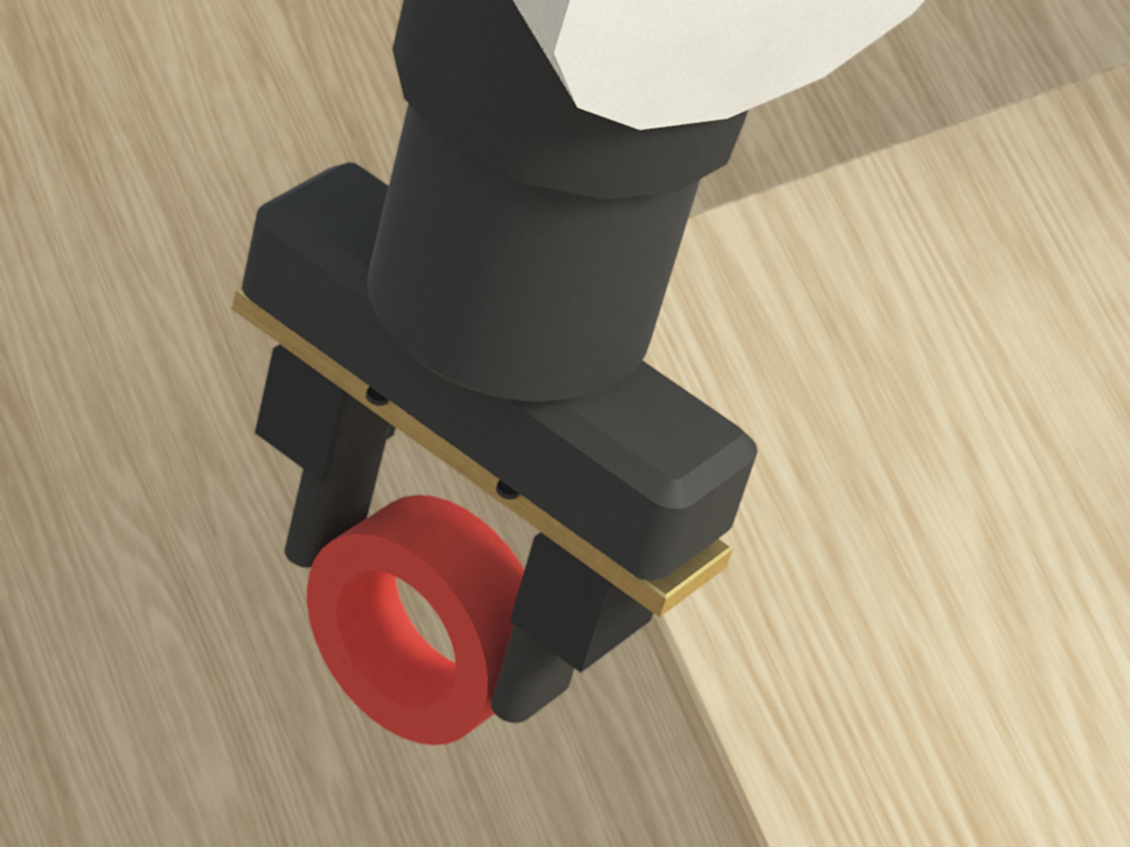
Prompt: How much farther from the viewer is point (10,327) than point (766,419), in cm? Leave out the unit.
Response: 94.2

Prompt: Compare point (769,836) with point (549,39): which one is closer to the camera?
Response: point (549,39)

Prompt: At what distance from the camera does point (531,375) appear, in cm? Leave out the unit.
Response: 66.3

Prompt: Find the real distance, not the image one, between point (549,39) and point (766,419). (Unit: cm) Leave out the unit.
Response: 50.8

